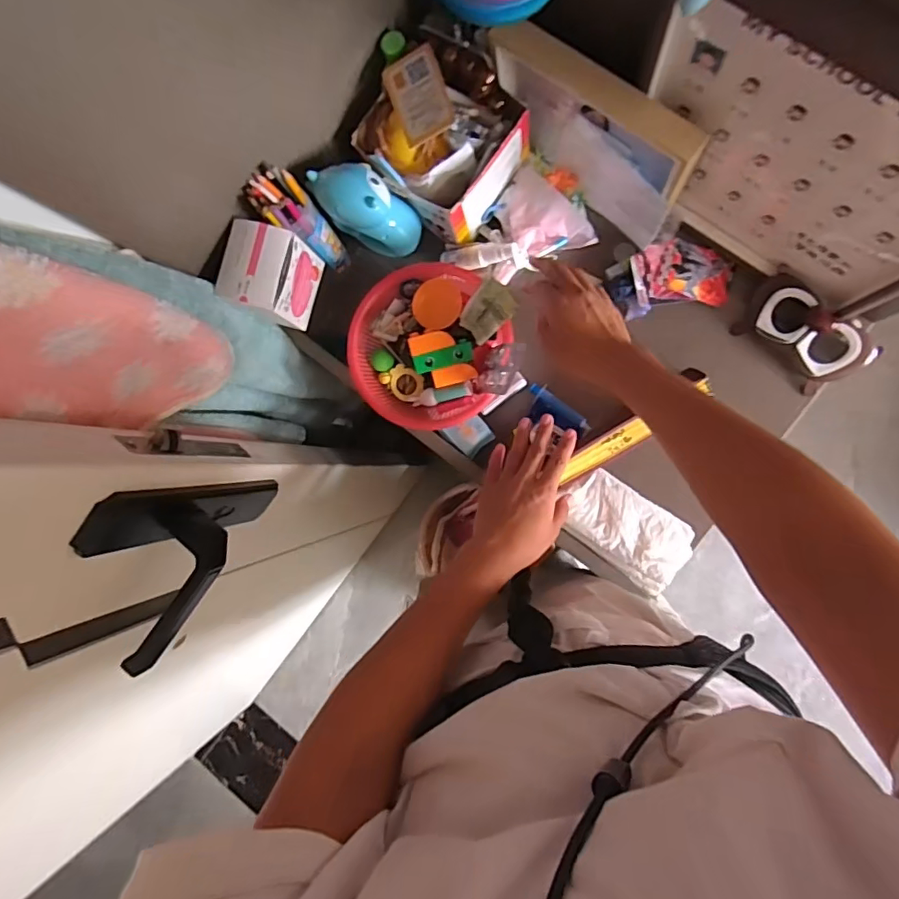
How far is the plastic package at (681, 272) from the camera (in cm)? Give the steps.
Opposite edges: (632, 272), (731, 272)
Real size ≈ 11.2 cm
Size in the image = 731 − 632 = 99 px
Focal length ≈ 540 px
Depth = focal length × real size ÷ size in the image = 540 × 11.2 ÷ 99 = 61.1 cm
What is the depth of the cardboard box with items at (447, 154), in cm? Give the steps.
Opposite edges: (380, 41), (529, 137)
Real size ≈ 18.8 cm
Size in the image = √((529 − 380)² + (137 − 41)²) = 177 px
Depth = focal length × real size ÷ size in the image = 540 × 18.8 ÷ 177 = 57.4 cm
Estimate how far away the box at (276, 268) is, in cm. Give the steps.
Opposite edges: (221, 258), (319, 288)
Real size ≈ 10.5 cm
Size in the image = √((319 − 221)² + (288 − 258)²) = 102 px
Depth = focal length × real size ÷ size in the image = 540 × 10.5 ÷ 102 = 55.6 cm
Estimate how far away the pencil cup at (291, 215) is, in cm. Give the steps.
Opposite edges: (242, 186), (347, 258)
Real size ≈ 13.8 cm
Size in the image = √((347 − 242)² + (258 − 186)²) = 127 px
Depth = focal length × real size ÷ size in the image = 540 × 13.8 ÷ 127 = 58.7 cm
